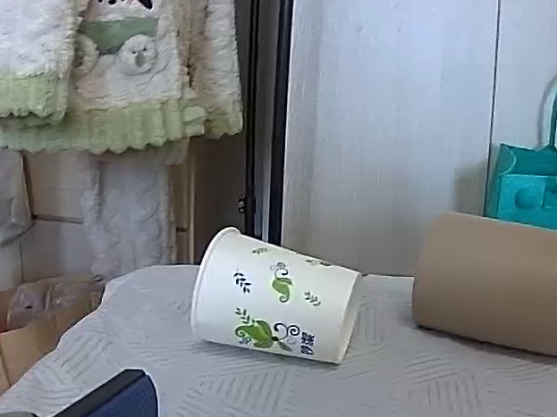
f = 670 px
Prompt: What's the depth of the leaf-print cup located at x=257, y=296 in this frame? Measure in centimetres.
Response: 34 cm

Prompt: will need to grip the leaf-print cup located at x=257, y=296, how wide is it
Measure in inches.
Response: 2 in

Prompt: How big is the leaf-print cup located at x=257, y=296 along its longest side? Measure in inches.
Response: 3 in

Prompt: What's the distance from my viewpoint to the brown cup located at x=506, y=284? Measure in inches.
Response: 15 in

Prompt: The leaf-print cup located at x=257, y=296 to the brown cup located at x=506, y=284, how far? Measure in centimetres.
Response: 14 cm

